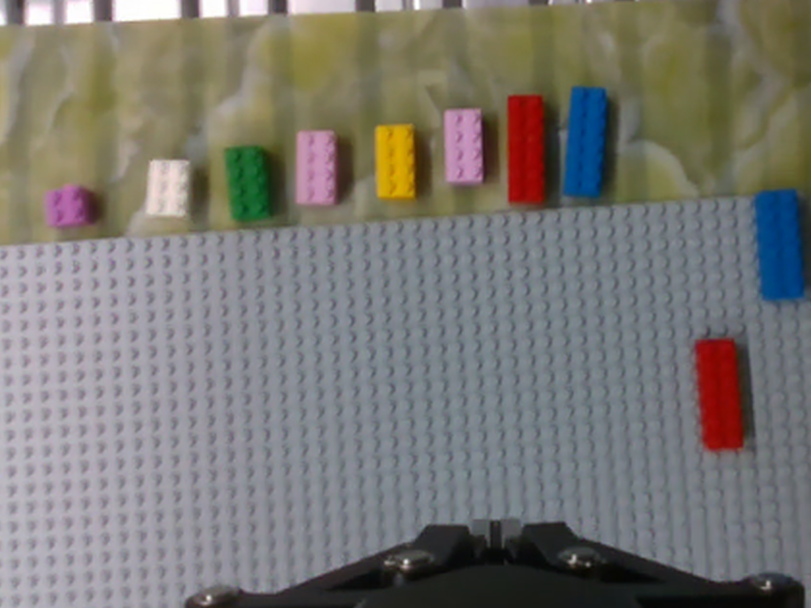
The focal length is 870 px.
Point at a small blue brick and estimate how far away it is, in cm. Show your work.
Pixel: (587, 109)
Edges: (582, 195), (590, 87)
Span in pixels = √((590 − 582)² + (195 − 87)²) = 108 px
Actual span ≈ 4.8 cm
Depth = focal length × actual span / span in pixels = 870 × 4.8 / 108 = 38.7 cm
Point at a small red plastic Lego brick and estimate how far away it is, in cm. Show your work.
Pixel: (715, 350)
Edges: (714, 341), (724, 449)
Span in pixels = √((724 − 714)² + (449 − 341)²) = 108 px
Actual span ≈ 4.7 cm
Depth = focal length × actual span / span in pixels = 870 × 4.7 / 108 = 37.9 cm
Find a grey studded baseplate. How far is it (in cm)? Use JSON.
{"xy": [261, 398], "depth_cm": 38.6}
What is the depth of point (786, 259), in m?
0.384
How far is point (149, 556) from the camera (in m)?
0.384
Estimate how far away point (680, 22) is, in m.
0.401
